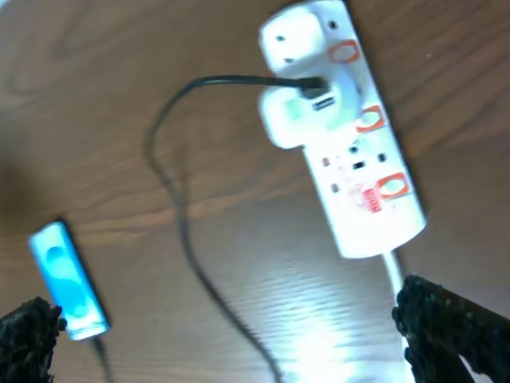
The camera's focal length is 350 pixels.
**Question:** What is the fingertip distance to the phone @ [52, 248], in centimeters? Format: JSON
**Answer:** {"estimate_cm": 42.4}

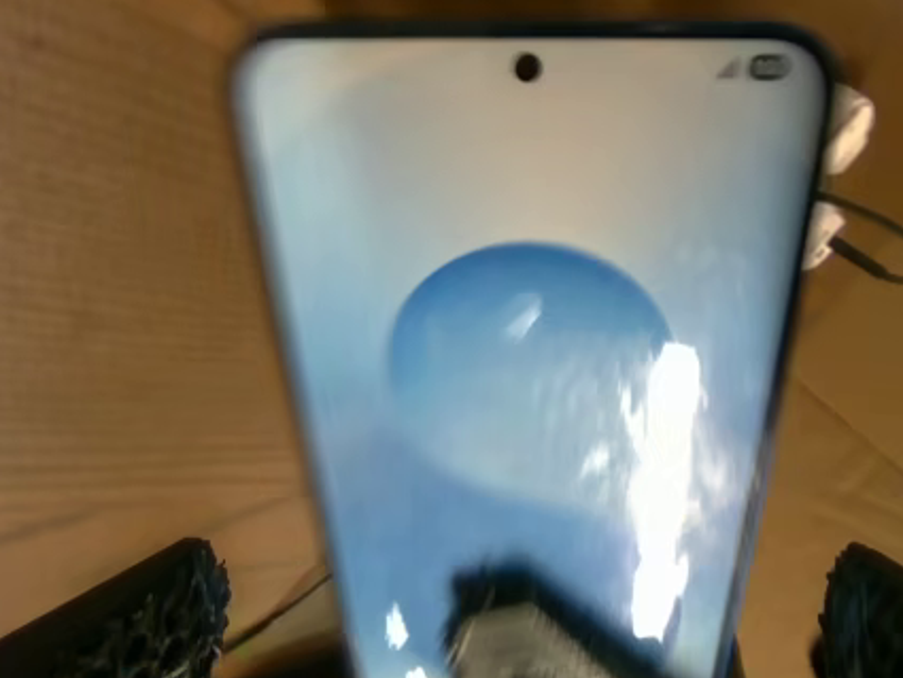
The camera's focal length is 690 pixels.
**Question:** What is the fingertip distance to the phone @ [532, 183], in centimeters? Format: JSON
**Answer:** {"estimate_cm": 5.4}

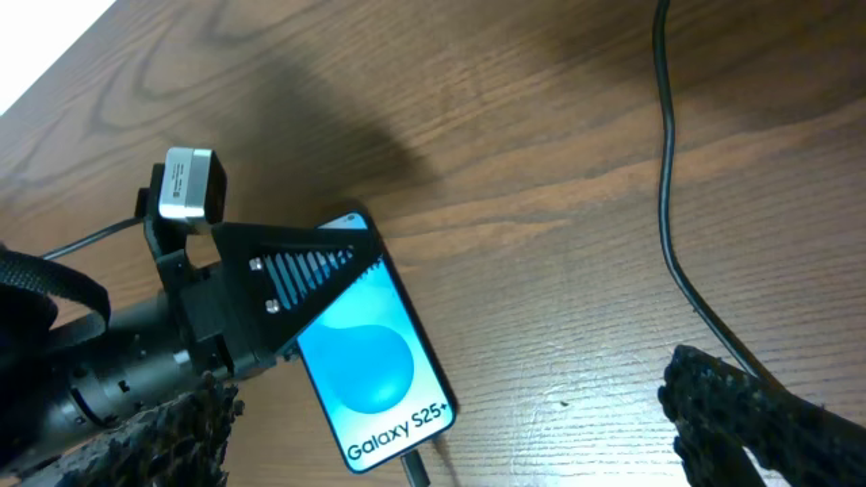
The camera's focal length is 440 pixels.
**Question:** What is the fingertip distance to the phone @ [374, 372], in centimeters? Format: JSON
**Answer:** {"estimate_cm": 21.3}

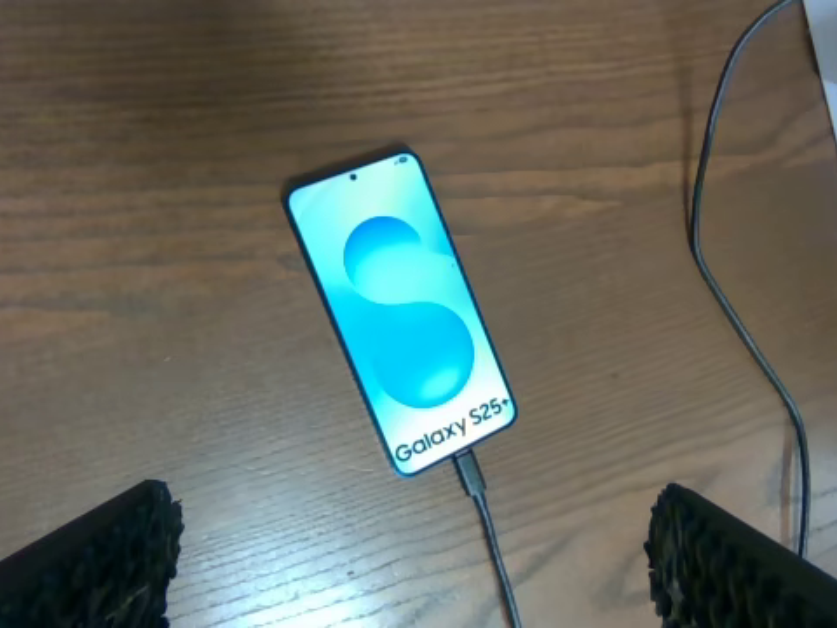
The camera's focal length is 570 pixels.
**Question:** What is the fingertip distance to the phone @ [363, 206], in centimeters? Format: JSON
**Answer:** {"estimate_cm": 21.3}

